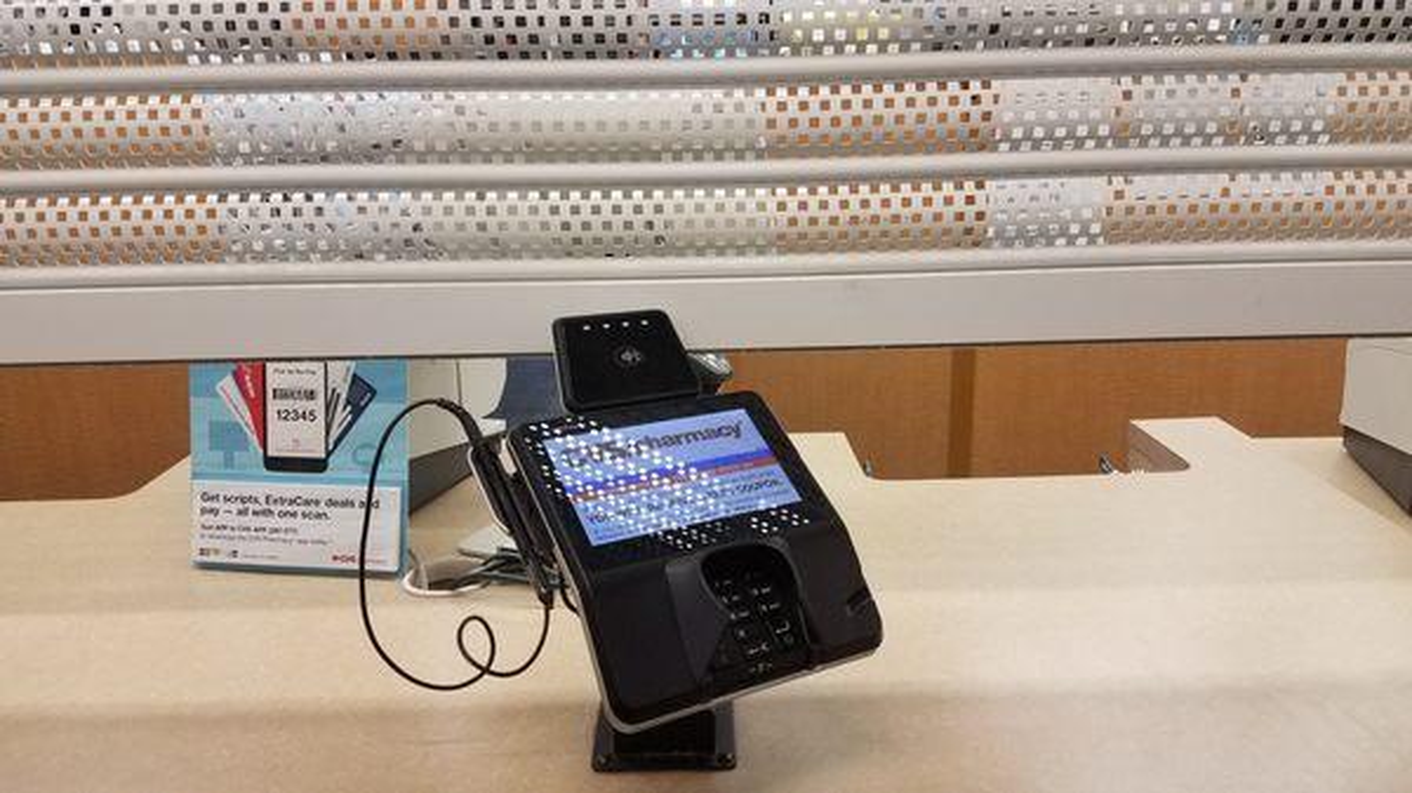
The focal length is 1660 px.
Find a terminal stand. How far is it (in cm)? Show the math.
Pixel: (669, 744)
Edges: (594, 751), (733, 737)
Size in the image = √((733 − 594)² + (751 − 737)²) = 140 px
Real size ≈ 10.0 cm
Depth = focal length × real size / size in the image = 1660 × 10.0 / 140 = 118.6 cm
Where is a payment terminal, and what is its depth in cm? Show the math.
Pixel: (693, 547)
Edges: (561, 363), (806, 669)
Size in the image = √((806 − 561)² + (669 − 363)²) = 392 px
Real size ≈ 23.5 cm
Depth = focal length × real size / size in the image = 1660 × 23.5 / 392 = 99.5 cm
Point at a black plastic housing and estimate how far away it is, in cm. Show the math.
Pixel: (678, 596)
Edges: (556, 554), (881, 620)
Size in the image = √((881 − 556)² + (620 − 554)²) = 332 px
Real size ≈ 19.4 cm
Depth = focal length × real size / size in the image = 1660 × 19.4 / 332 = 97.0 cm
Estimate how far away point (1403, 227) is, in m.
1.006
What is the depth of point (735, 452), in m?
1.039
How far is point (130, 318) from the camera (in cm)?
98.4
